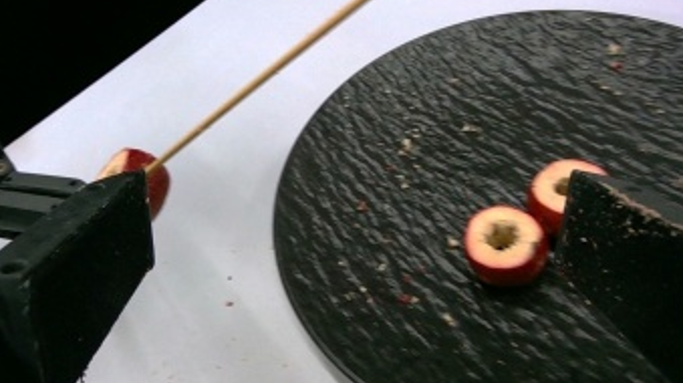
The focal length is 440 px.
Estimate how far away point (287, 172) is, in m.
0.232
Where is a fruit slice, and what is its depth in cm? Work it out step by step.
Pixel: (504, 242)
Opposite edges: (505, 206), (505, 285)
Size in pixels = 285 − 206 = 79 px
Physical size ≈ 2.9 cm
Distance = focal length × physical size / size in pixels = 440 × 2.9 / 79 = 16.2 cm
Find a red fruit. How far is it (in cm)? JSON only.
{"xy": [127, 160], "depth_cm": 16.9}
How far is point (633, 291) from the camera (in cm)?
7.4
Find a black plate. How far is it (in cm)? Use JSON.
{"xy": [516, 91], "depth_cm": 21.9}
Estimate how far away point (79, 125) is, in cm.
40.9
